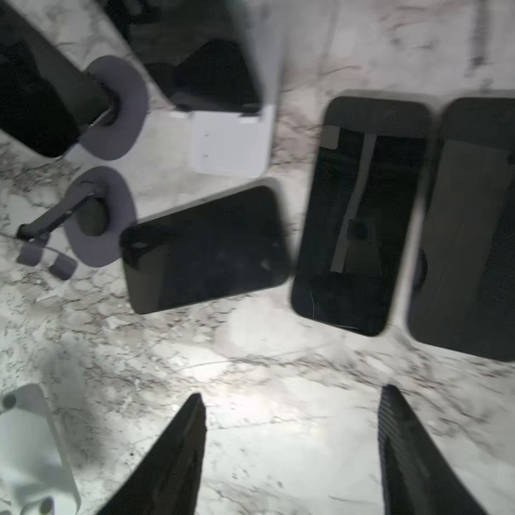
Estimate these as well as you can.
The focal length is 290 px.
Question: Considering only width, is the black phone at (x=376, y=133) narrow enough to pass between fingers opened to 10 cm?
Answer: Yes

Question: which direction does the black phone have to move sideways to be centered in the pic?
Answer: Left

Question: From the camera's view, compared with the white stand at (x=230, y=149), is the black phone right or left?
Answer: Right

